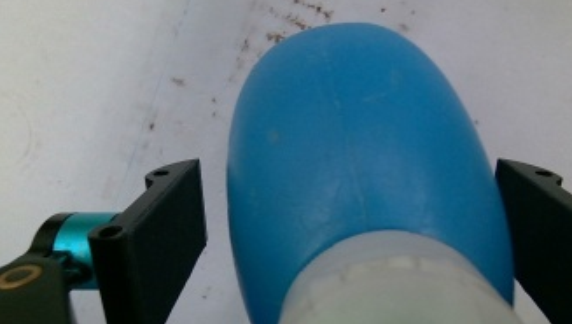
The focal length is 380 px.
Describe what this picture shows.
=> A rounded blue object with a whitish part at its near end sits between two black gripper jaws, over a pale surface with brown specks.
Less than 6.9 inches between the lens and the point at (97, 184)?
=> No.
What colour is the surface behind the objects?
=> The surface is a whitish grey with some brown specks.
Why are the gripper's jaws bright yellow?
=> The jaws aren't yellow; they are black.
Check whether the distance from the camera to the upright blue bottle seen at (362, 165) is below 5 inches.
=> Yes.
What is the depth value of the point at (86, 0)? A rough figure will do.
=> About 9 inches.
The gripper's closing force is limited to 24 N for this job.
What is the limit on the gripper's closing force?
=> The closing force is limited to 24 N.
